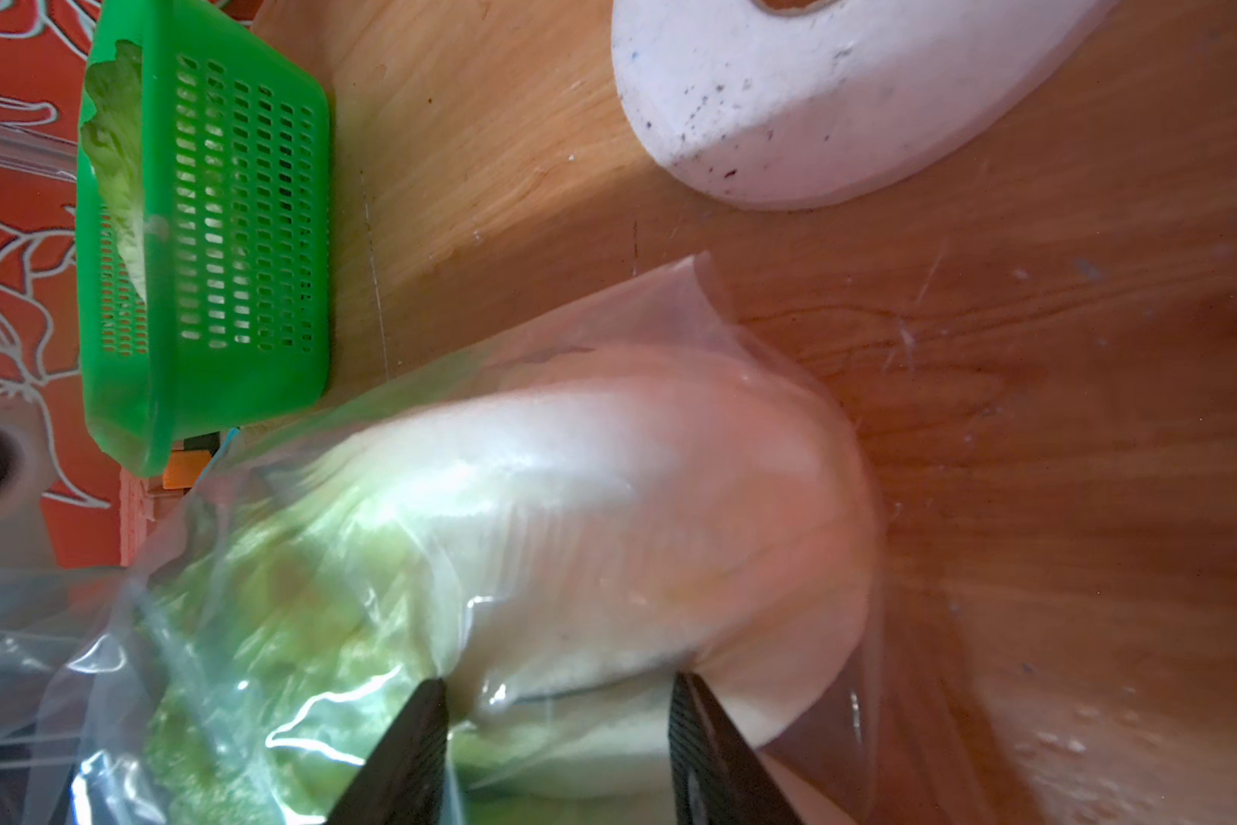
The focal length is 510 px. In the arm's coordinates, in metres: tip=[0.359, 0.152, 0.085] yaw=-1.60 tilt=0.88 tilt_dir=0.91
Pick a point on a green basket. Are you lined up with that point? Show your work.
Green basket: pixel (210, 357)
Spot straight below the gripper: (565, 705)
Offset right in the picture ~ -0.248 m
Offset up in the picture ~ 0.078 m
Picture right, in the arm's axes = (cos(yaw), sin(yaw)) = (cos(-1.60), sin(-1.60)) = (-0.029, -1.000)
Picture up, in the arm's axes = (-sin(yaw), cos(yaw)) = (1.000, -0.029)
Move = offset right * picture right + offset up * picture up = -0.248 * (-0.029, -1.000) + 0.078 * (1.000, -0.029) = (0.085, 0.246) m
Target = tip + move = (0.359, 0.152) + (0.085, 0.246) = (0.444, 0.398) m
Distance to move = sqrt(0.085**2 + 0.246**2) = 0.260 m
Lined up (within 0.02 m)? 0.260 >= 0.02, so no
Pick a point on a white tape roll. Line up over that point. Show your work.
White tape roll: pixel (782, 108)
Spot straight below the gripper: (565, 705)
Offset right in the picture ~ 0.016 m
Offset up in the picture ~ 0.124 m
Picture right, in the arm's axes = (cos(yaw), sin(yaw)) = (cos(-1.60), sin(-1.60)) = (-0.029, -1.000)
Picture up, in the arm's axes = (-sin(yaw), cos(yaw)) = (1.000, -0.029)
Move = offset right * picture right + offset up * picture up = 0.016 * (-0.029, -1.000) + 0.124 * (1.000, -0.029) = (0.124, -0.020) m
Target = tip + move = (0.359, 0.152) + (0.124, -0.020) = (0.483, 0.132) m
Distance to move = sqrt(0.124**2 + (-0.020)**2) = 0.126 m
Lined up before moving (within 0.02 m)? 0.126 >= 0.02, so no
